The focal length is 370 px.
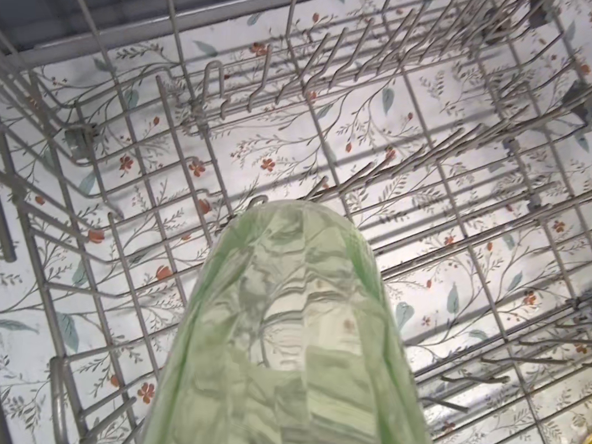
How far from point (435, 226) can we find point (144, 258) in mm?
290

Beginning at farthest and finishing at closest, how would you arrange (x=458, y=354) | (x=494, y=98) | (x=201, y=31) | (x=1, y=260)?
(x=494, y=98)
(x=201, y=31)
(x=458, y=354)
(x=1, y=260)

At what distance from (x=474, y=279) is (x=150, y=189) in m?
0.354

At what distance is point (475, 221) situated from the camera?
1.396 ft

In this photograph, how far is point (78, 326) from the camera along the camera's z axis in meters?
0.334

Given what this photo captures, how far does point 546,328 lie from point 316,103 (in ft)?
1.063

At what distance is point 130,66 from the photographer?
403mm

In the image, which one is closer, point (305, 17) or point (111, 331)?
point (111, 331)

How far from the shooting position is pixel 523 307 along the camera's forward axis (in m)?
0.412

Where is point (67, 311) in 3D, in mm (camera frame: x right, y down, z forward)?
(-215, 79, 336)

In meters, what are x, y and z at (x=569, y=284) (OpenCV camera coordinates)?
(0.289, 0.063, 0.400)

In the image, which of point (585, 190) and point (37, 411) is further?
point (585, 190)

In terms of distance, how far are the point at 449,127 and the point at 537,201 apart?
0.396 feet

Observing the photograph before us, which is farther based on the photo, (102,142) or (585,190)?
(585,190)

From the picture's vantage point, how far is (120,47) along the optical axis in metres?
0.406

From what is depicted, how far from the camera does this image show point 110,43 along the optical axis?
40.4 centimetres

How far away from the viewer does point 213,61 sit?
41.0cm

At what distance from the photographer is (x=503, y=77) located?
47.8cm

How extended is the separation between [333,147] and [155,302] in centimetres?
24.1

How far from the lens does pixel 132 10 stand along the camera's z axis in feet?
1.355

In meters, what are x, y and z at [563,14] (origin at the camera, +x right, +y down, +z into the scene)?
(0.339, -0.245, 0.512)

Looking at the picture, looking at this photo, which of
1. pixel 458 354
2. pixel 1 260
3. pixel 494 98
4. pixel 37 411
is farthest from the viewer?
pixel 494 98

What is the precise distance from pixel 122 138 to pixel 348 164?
23.8cm
